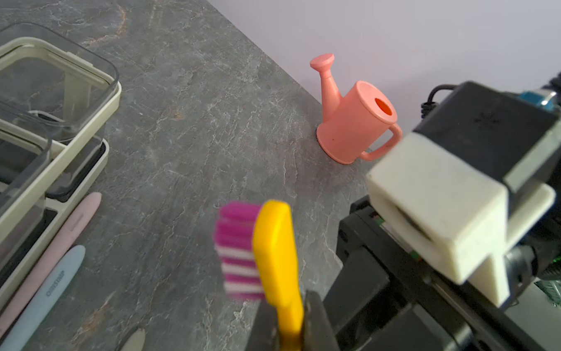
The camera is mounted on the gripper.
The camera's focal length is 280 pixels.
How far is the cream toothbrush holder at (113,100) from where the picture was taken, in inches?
9.0 inches
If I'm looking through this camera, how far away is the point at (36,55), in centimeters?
21.3 centimeters
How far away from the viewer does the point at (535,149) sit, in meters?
0.072 meters
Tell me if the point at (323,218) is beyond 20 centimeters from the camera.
Yes
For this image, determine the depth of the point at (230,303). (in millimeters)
292 millimeters
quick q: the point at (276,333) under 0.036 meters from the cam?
No
